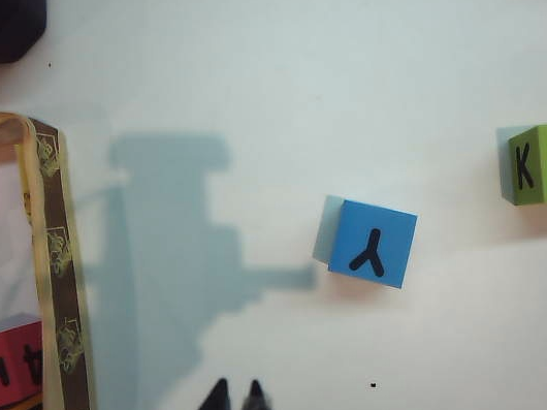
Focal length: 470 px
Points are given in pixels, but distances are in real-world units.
[INFO] the spot at [147, 186] → the spot at [455, 2] length: 28.2 centimetres
[INFO] depth to the spot at [296, 44]: 37.6 centimetres
[INFO] the spot at [164, 228] depth estimate: 38.3 centimetres
[INFO] the spot at [12, 137] depth (from camera): 38.0 centimetres
